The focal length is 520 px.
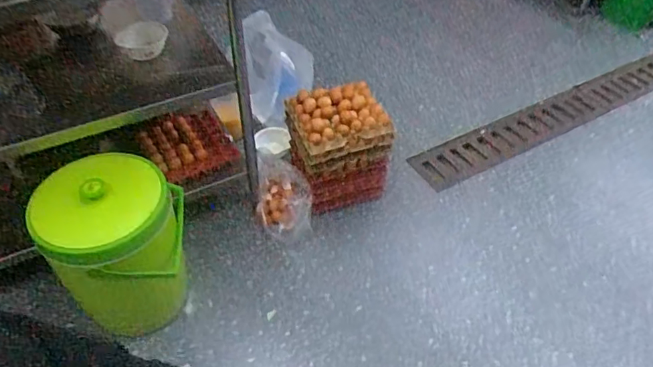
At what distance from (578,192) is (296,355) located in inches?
45.72

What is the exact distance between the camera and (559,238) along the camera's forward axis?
176.5cm

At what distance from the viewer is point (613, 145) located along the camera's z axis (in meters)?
2.029

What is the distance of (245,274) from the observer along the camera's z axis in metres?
1.658

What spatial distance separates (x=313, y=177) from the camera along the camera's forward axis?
65.68 inches

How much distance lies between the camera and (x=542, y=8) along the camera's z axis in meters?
2.495

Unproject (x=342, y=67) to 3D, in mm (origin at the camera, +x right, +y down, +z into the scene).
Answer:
(73, -539, 2428)

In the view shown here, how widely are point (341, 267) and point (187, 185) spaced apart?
550mm

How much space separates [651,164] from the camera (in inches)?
78.01

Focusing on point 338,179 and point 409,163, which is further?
point 409,163

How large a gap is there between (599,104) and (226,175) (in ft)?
5.054

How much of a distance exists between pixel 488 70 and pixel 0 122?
6.261 feet

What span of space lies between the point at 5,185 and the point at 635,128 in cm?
215.7

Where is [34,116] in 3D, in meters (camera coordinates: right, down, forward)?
(-0.735, -0.169, 1.315)

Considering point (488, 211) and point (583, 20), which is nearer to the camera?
point (488, 211)

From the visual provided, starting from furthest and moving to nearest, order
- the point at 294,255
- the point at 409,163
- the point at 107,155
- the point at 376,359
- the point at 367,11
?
the point at 367,11 → the point at 409,163 → the point at 294,255 → the point at 376,359 → the point at 107,155

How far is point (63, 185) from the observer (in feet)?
3.952

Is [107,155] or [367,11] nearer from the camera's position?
[107,155]

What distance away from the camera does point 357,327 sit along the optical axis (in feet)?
5.026

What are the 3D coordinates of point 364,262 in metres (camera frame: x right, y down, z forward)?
(0.121, 0.254, 1.672)

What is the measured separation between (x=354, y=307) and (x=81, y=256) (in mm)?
776

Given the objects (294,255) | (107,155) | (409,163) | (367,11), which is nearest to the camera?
(107,155)

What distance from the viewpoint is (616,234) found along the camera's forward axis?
176.0cm
